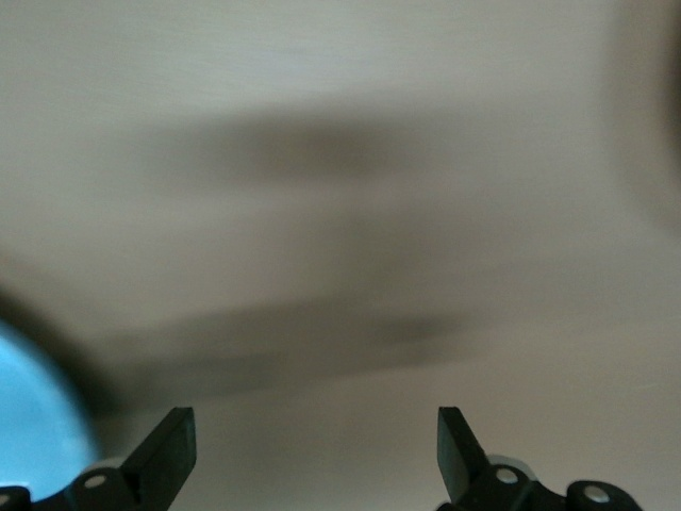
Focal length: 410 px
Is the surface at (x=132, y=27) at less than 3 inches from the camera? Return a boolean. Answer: False
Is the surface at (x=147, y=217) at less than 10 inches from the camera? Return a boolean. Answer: True
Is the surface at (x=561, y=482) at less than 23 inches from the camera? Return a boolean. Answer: True
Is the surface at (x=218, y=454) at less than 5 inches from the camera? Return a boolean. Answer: False
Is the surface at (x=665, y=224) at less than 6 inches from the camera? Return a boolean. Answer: False
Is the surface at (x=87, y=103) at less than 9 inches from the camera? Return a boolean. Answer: True
